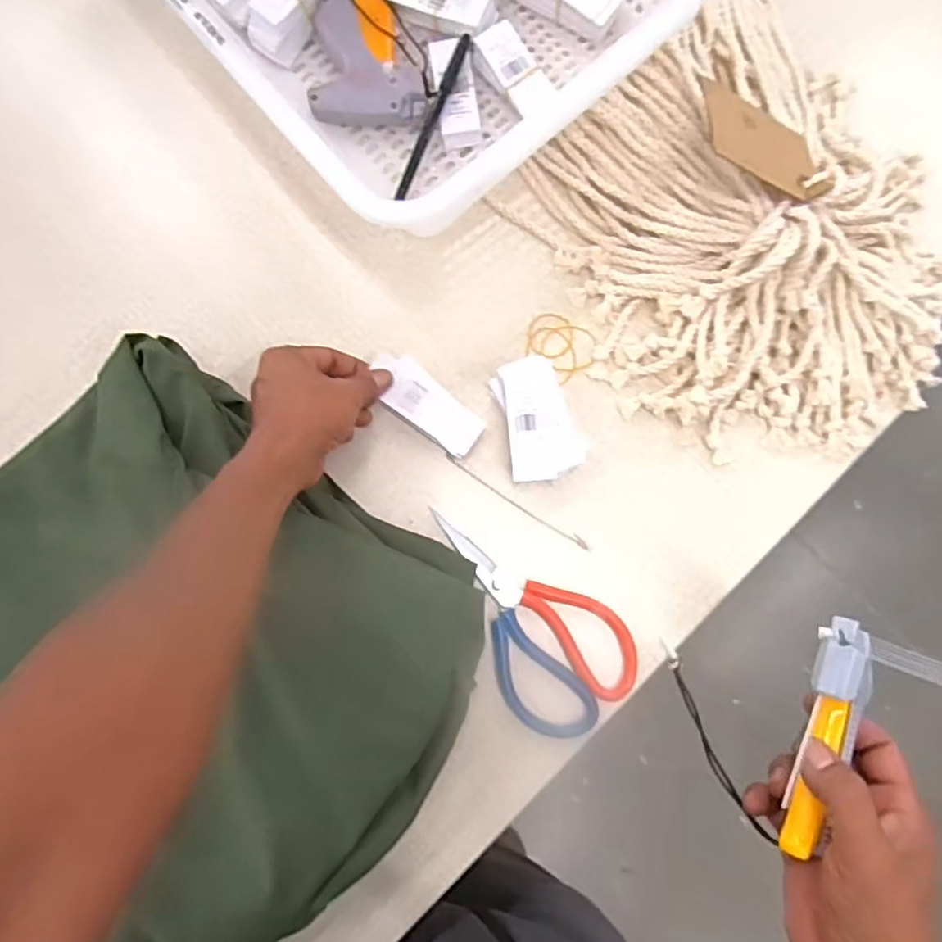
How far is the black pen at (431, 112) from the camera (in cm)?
52.5
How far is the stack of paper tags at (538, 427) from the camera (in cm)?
49.4
